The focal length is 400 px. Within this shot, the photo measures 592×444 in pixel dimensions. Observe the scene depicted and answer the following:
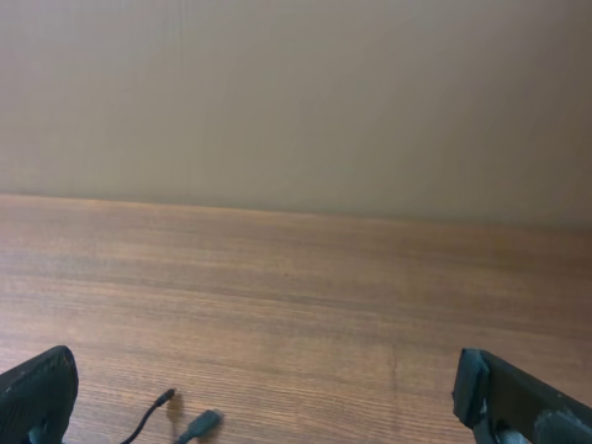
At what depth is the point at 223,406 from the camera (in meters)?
0.301

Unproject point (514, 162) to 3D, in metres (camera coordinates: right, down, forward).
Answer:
(0.308, -0.085, 0.581)

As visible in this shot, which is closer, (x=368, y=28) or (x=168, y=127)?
(x=368, y=28)

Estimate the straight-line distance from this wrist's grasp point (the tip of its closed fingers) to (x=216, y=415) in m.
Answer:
0.228

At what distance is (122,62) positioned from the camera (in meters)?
0.567

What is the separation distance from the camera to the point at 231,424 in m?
0.287

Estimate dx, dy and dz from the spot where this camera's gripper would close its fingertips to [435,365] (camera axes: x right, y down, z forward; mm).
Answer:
(125, 88, 254)

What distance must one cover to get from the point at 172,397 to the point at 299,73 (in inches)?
17.17

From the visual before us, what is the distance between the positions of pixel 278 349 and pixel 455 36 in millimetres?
444

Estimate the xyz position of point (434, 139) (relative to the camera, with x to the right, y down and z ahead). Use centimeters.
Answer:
(19.6, -11.6, 57.8)

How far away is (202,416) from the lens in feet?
0.946

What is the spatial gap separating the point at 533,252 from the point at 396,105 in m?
0.264

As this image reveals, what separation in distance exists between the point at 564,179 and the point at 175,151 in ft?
1.873

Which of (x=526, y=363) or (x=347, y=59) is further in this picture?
(x=347, y=59)

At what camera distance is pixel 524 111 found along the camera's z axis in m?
0.550

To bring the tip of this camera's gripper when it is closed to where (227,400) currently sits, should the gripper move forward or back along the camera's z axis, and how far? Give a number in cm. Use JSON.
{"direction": "forward", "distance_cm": 21.2}

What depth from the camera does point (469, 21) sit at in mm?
511

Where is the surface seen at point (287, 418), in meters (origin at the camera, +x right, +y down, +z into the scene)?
(-0.006, 0.145, 0.294)

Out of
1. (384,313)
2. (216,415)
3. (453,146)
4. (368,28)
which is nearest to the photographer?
(216,415)

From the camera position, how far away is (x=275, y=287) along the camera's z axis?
17.48 inches

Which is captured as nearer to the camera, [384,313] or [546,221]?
[384,313]

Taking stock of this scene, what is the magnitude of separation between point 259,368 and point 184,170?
0.388 m

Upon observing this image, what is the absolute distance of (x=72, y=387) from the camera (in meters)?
0.090

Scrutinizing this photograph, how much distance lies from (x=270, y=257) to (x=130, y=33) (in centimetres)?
37.4

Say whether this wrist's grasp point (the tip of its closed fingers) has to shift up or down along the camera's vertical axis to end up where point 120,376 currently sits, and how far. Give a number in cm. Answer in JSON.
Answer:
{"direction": "down", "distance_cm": 9.3}

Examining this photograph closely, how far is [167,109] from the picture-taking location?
1.940 feet

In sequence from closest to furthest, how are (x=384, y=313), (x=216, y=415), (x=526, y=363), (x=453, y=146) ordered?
(x=216, y=415), (x=526, y=363), (x=384, y=313), (x=453, y=146)
